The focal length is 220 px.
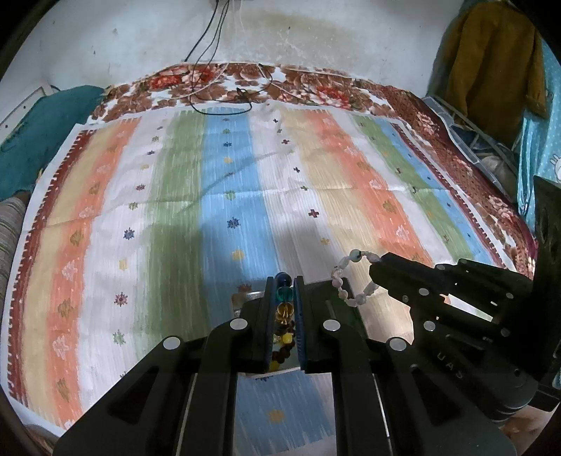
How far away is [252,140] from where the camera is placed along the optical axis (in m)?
0.490

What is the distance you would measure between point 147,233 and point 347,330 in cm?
34.2

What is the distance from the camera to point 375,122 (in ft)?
2.336

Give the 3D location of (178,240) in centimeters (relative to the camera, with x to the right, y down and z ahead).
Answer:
(-16.7, 1.4, 31.1)

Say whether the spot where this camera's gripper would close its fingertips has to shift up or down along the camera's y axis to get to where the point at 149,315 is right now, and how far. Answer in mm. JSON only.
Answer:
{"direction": "down", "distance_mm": 78}

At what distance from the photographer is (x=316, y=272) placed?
319 millimetres

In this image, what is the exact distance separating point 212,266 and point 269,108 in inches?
21.08

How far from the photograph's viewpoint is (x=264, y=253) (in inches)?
12.84

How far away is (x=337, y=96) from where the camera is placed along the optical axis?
29.25 inches

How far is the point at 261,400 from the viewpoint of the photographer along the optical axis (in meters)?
0.198

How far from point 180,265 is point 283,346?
0.184 meters

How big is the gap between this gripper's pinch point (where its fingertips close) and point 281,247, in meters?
0.205

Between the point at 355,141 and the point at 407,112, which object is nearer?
the point at 355,141

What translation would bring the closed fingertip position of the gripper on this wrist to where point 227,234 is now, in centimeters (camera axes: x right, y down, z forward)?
(-9.0, -3.0, 20.6)

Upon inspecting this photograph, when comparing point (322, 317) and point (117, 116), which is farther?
point (117, 116)

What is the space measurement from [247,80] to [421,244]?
32.18 inches

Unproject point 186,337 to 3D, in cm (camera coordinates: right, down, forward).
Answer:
(-12.4, 13.3, 22.8)

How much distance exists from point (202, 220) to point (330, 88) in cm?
78.4

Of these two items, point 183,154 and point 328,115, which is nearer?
point 183,154

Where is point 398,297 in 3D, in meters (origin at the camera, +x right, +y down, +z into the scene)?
(0.075, 0.043, 0.122)

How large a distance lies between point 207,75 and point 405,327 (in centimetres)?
101.4

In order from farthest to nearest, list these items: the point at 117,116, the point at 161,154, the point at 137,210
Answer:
the point at 117,116 > the point at 161,154 > the point at 137,210

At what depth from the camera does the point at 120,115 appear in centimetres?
50.0

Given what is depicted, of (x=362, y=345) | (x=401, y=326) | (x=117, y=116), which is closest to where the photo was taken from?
(x=362, y=345)

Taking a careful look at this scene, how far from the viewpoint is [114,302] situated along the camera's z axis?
22.5 cm

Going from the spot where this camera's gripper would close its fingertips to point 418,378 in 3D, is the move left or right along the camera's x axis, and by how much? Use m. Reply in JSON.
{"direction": "right", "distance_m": 0.041}

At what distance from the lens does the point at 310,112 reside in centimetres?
64.5
